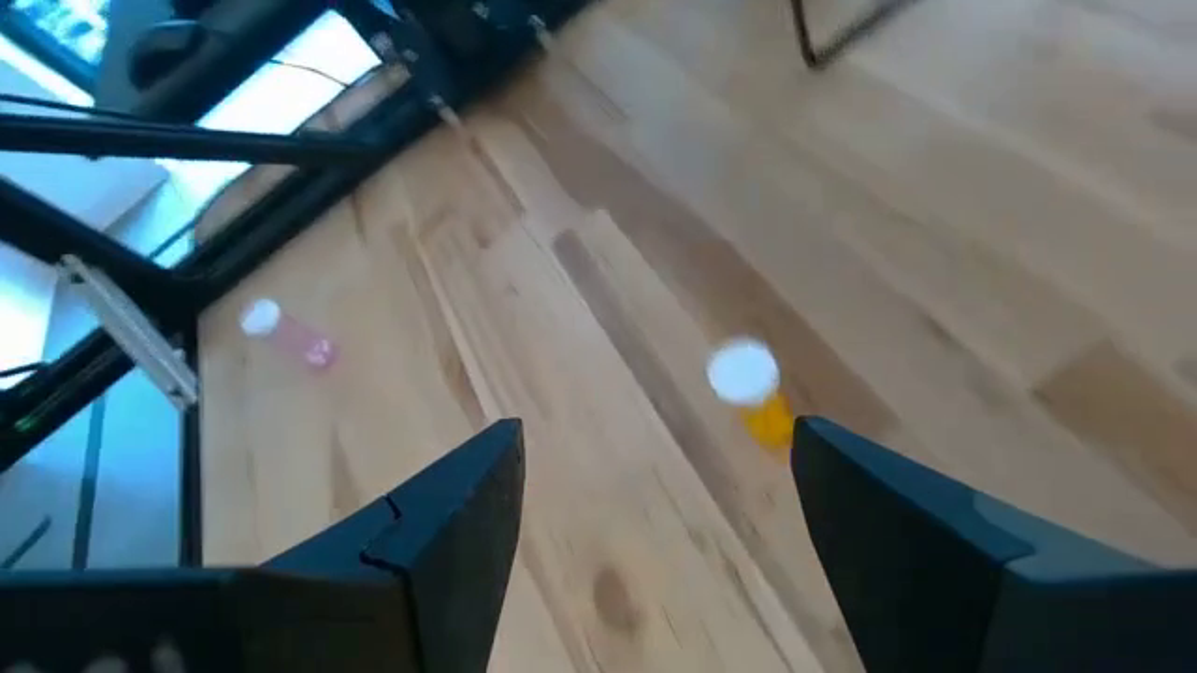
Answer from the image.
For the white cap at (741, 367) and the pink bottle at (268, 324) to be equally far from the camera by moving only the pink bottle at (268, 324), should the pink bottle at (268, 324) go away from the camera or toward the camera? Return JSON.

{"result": "toward the camera"}

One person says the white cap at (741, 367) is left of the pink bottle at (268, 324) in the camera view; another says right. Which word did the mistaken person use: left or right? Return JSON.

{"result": "left"}

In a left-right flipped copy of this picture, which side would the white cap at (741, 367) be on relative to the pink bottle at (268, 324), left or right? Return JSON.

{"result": "left"}

